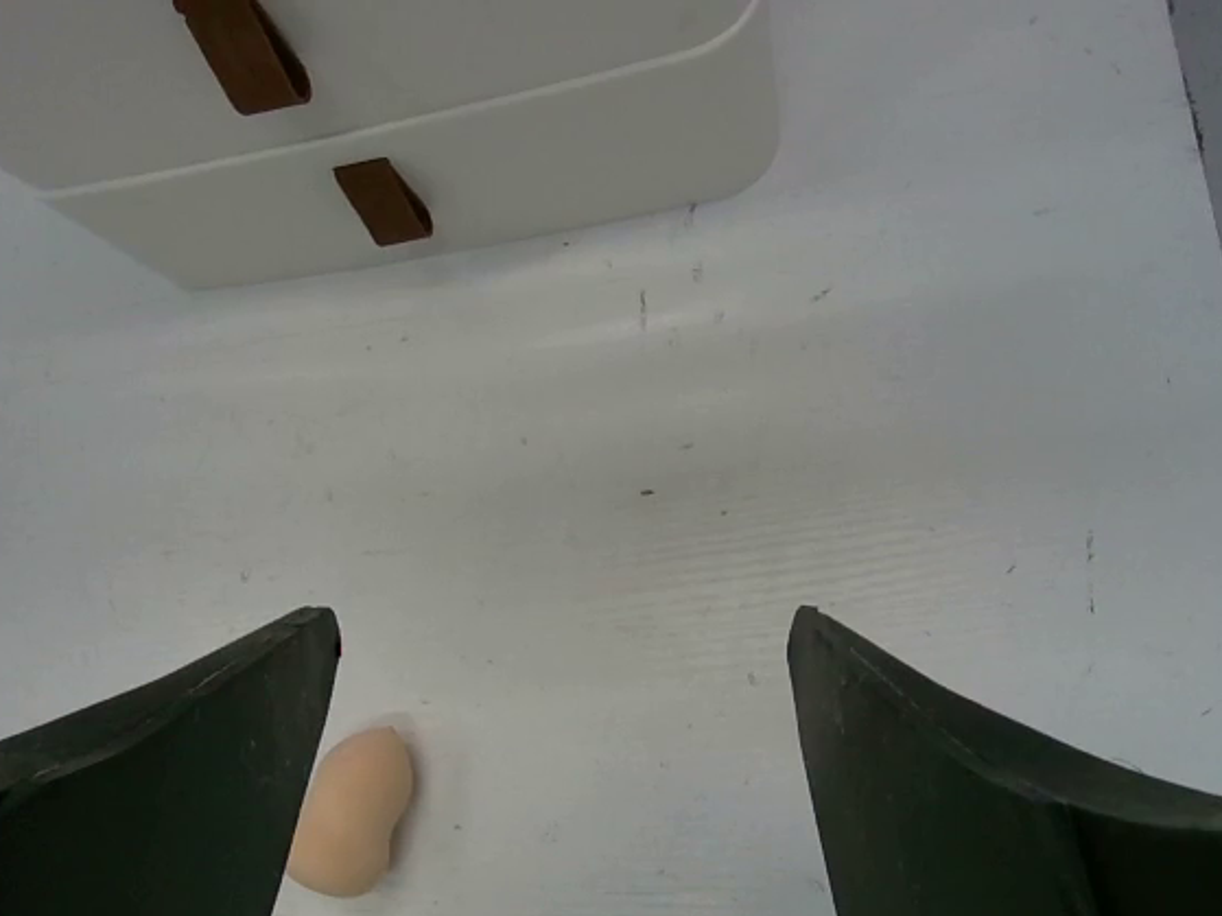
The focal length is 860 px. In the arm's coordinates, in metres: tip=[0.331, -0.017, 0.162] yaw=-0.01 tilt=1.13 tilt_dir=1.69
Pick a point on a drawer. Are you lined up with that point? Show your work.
Drawer: at (667, 132)
Where the gripper would land if lowered straight down: (696, 683)
Error right in the picture ≈ 0.002 m
Error up in the picture ≈ 0.171 m
Picture right, in the arm's axes = (cos(yaw), sin(yaw)) = (cos(-0.01), sin(-0.01)) = (1.000, -0.010)
Picture up, in the arm's axes = (-sin(yaw), cos(yaw)) = (0.010, 1.000)
Move = error right × picture right + error up × picture up = 0.002 × (1.000, -0.010) + 0.171 × (0.010, 1.000) = (0.004, 0.171) m
Goal = tip + move = (0.331, -0.017) + (0.004, 0.171) = (0.335, 0.154) m
Length of the move = √(0.004² + 0.171²) = 0.171 m
Lined up (within 0.02 m)? 0.171 ≥ 0.02, so no
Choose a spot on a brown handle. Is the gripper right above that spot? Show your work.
Brown handle: at (394, 217)
Where the gripper would land if lowered straight down: (696, 683)
Error right in the picture ≈ -0.098 m
Error up in the picture ≈ 0.161 m
Picture right, in the arm's axes = (cos(yaw), sin(yaw)) = (cos(-0.01), sin(-0.01)) = (1.000, -0.010)
Picture up, in the arm's axes = (-sin(yaw), cos(yaw)) = (0.010, 1.000)
Move = error right × picture right + error up × picture up = -0.098 × (1.000, -0.010) + 0.161 × (0.010, 1.000) = (-0.096, 0.162) m
Goal = tip + move = (0.331, -0.017) + (-0.096, 0.162) = (0.235, 0.145) m
Length of the move = √((-0.096)² + 0.162²) = 0.188 m
Lined up (within 0.02 m)? 0.188 ≥ 0.02, so no
